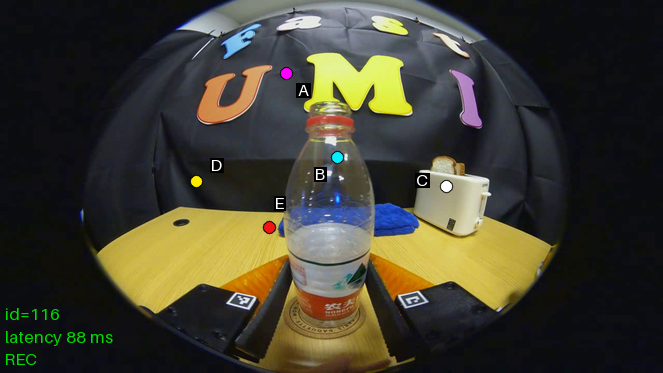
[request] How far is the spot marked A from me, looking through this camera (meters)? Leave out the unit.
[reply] 0.394
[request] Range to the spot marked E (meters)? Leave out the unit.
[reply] 0.356
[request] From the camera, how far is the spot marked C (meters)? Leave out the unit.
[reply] 0.319
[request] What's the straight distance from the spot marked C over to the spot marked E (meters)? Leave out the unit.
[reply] 0.435
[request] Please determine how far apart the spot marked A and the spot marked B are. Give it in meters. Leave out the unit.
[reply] 0.526
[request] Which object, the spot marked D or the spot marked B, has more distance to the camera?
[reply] spot marked D
